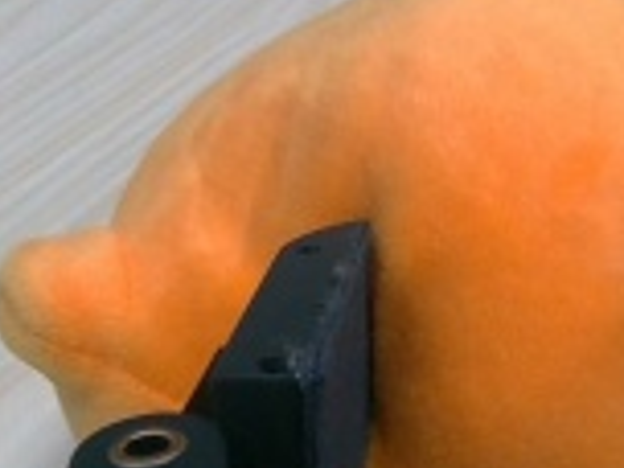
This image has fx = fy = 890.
Which has the larger distance to the camera, the spot at 309,293 or the spot at 158,182?
the spot at 158,182
For this image, determine the depth of the spot at 174,186. Report lengths in mm. Roughly is fine. Write numbers in words.
one hundred nineteen millimetres
What is the distance between the camera and the spot at 34,441 in mm? Roughly is fine. Write numbers in words.
one hundred ninety millimetres
Checking: how far is the spot at 572,219 from my camera right now in mm? Roughly is fine. Write numbers in words.
ninety-two millimetres
At what distance from the camera does the spot at 408,449 appear in mm? Roughly is fine. Write numbers in words.
ninety-four millimetres
Depth of the spot at 433,231 from the viewer in mm? Roughly is fine. Write numbers in words.
ninety-six millimetres
